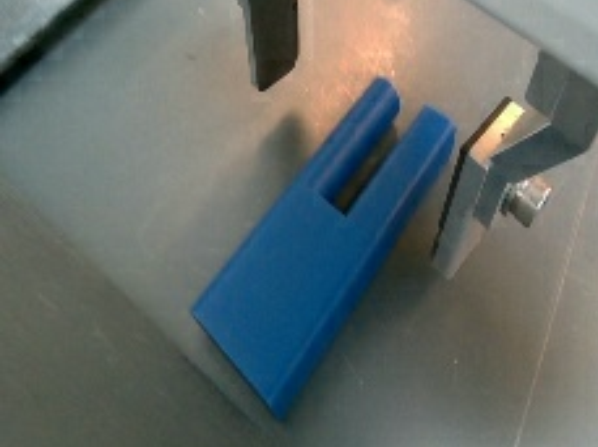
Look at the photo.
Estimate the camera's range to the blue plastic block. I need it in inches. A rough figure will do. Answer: 5 inches.
